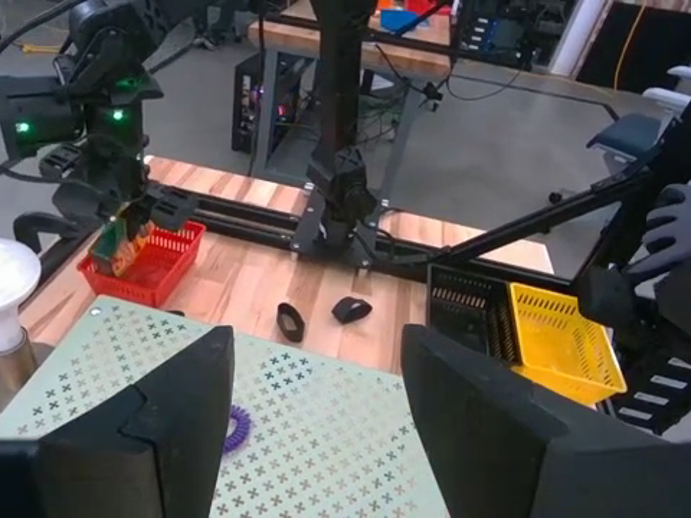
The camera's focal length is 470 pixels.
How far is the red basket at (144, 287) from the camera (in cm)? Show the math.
True size ≈ 14.2 cm
Edge pixels: (96, 293), (197, 251)
Apparent size = √((197 − 96)² + (293 − 251)²) = 109 px
Distance = focal length × true size / apparent size = 470 × 14.2 / 109 = 61.2 cm
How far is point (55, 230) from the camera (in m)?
0.67
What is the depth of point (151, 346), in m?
0.40
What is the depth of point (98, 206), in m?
0.46
